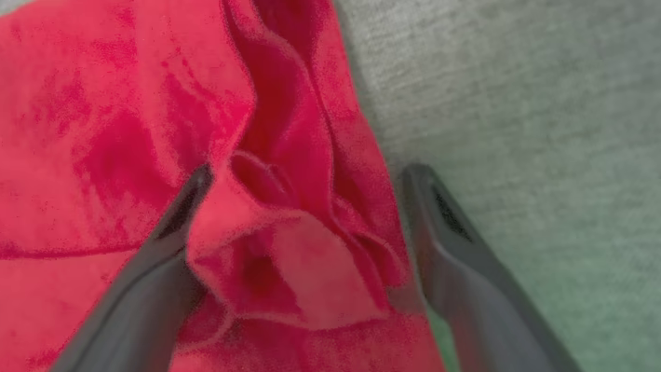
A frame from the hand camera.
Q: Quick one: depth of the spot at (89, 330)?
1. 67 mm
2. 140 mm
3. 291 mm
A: 1
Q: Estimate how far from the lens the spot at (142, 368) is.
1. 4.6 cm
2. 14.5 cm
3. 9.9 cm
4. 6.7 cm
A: 4
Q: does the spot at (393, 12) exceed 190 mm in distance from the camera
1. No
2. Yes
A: 1
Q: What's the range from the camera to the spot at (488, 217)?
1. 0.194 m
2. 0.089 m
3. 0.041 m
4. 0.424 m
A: 2
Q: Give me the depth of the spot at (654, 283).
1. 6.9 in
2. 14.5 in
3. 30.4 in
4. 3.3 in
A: 4
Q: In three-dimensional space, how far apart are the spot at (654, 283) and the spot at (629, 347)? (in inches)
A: 0.5 in.
